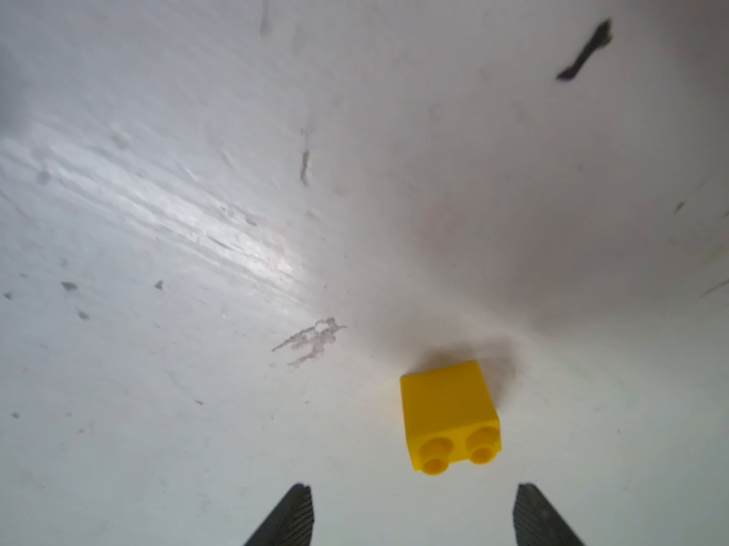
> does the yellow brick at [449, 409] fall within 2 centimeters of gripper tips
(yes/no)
no
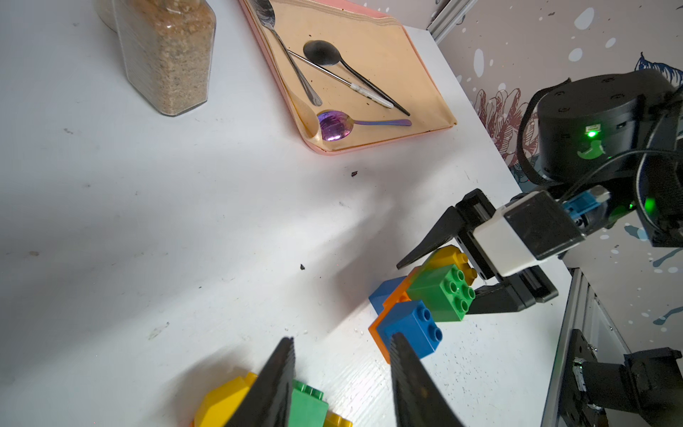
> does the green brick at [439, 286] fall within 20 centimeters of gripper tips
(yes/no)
yes
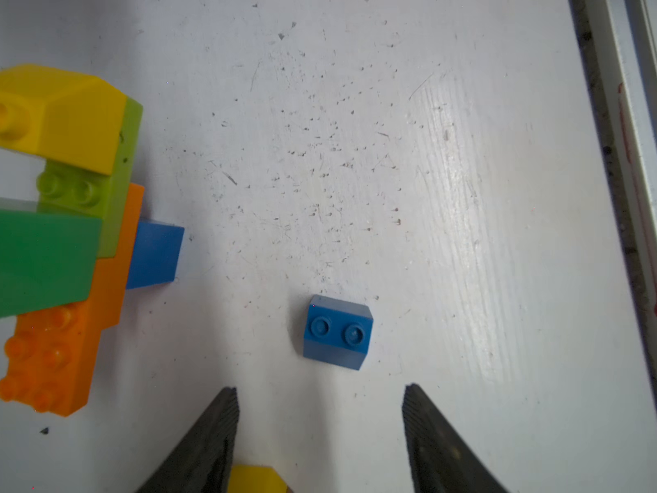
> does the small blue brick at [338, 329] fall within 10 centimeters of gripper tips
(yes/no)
yes
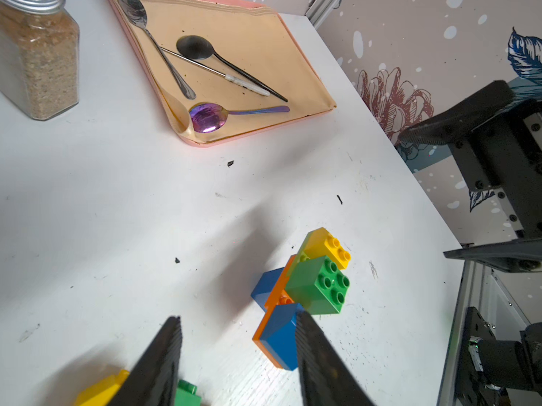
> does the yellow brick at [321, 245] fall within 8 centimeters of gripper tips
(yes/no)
no
